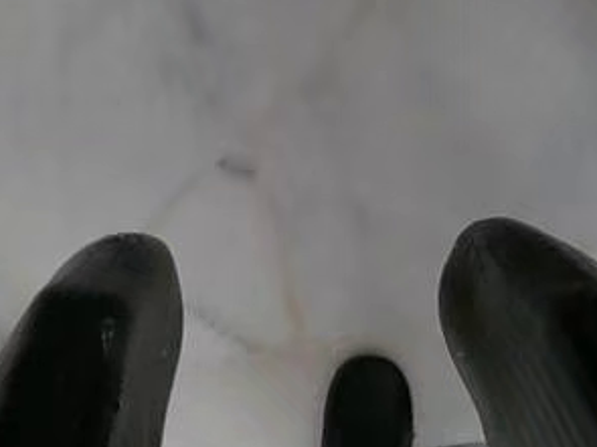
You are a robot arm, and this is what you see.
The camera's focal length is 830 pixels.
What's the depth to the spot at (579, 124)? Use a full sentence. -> The z-distance from the camera to the spot at (579, 124) is 28.0 inches.
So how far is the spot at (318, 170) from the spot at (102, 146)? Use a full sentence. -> Measured point to point, the spot at (318, 170) and the spot at (102, 146) are 7.4 inches apart.
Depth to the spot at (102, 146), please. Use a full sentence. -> The distance from the camera to the spot at (102, 146) is 27.7 inches.
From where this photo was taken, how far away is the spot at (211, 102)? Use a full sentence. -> The range from the camera to the spot at (211, 102) is 27.8 inches.
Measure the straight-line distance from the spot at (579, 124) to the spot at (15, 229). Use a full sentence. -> A straight line from the spot at (579, 124) to the spot at (15, 229) would be 19.3 inches long.
